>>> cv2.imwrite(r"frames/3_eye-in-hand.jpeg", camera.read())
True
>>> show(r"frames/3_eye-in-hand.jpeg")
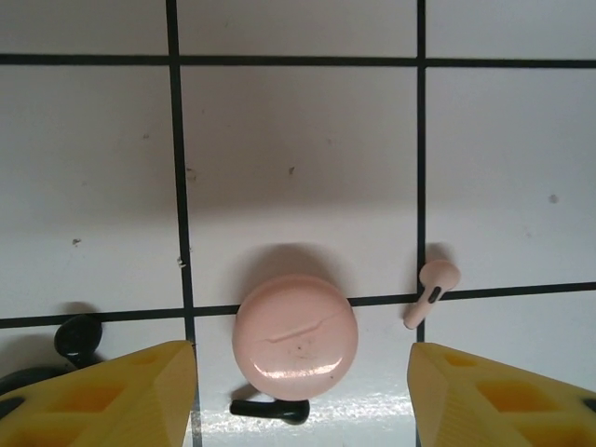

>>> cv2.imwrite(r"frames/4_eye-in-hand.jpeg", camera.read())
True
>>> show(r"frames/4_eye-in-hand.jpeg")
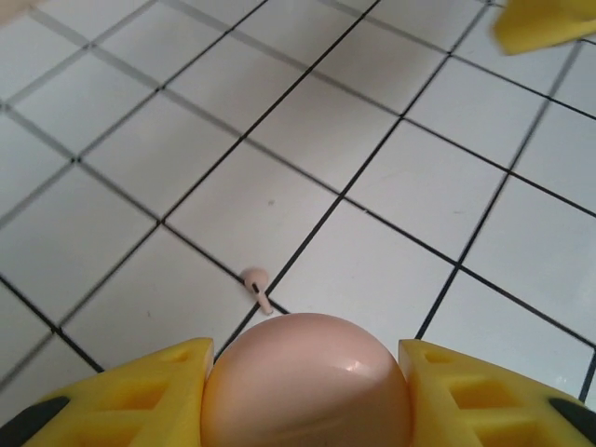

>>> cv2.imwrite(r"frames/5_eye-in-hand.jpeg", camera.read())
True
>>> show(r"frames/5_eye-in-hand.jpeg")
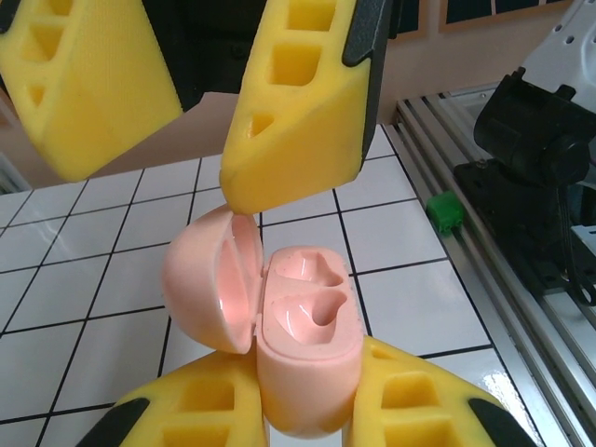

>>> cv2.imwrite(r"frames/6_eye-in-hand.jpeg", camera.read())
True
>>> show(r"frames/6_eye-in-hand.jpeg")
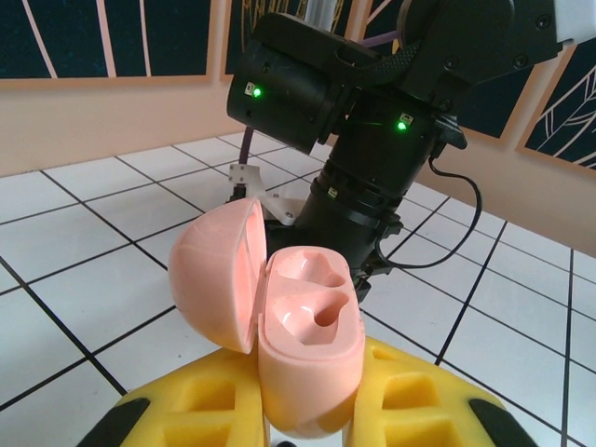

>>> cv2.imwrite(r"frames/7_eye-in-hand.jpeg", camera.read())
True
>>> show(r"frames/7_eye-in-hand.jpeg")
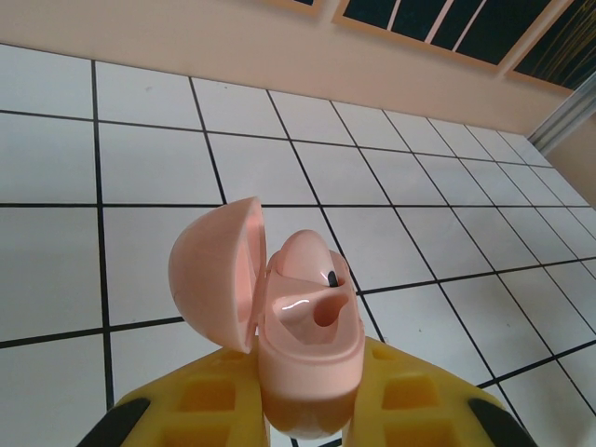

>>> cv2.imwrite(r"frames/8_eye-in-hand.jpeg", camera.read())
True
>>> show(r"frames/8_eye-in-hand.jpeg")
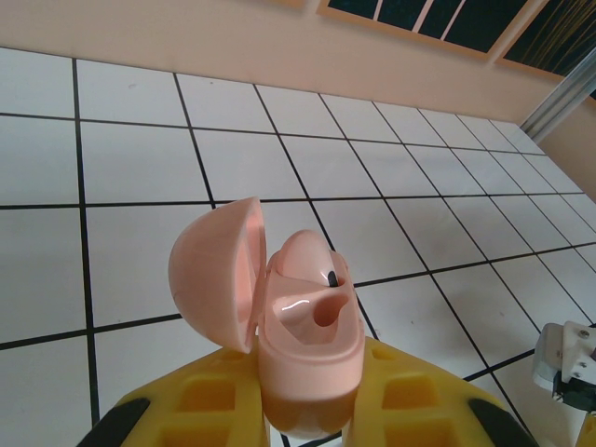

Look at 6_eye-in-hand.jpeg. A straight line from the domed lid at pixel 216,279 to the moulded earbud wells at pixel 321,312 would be 3cm long.
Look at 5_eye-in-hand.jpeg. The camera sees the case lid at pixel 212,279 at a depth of 6cm.
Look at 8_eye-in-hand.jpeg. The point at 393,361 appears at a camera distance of 7cm.
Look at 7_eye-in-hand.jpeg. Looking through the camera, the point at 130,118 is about 35cm away.
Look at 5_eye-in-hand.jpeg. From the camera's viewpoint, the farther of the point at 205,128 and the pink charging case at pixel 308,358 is the point at 205,128.
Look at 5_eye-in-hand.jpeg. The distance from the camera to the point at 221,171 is 8cm.
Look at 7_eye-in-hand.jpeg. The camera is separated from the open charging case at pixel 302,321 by 8cm.
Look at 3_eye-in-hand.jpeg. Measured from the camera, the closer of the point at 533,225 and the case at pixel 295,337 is the case at pixel 295,337.
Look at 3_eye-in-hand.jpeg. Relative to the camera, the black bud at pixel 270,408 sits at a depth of 15cm.
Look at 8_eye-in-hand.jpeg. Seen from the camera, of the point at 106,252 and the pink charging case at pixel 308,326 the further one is the point at 106,252.
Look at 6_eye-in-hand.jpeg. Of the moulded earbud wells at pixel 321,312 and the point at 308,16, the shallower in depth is the moulded earbud wells at pixel 321,312.
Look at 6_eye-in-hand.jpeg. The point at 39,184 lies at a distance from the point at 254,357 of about 47cm.
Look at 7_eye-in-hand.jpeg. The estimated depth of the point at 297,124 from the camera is 46cm.
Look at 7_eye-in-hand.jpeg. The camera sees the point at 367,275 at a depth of 34cm.
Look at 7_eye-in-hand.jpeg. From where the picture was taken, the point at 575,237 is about 56cm away.
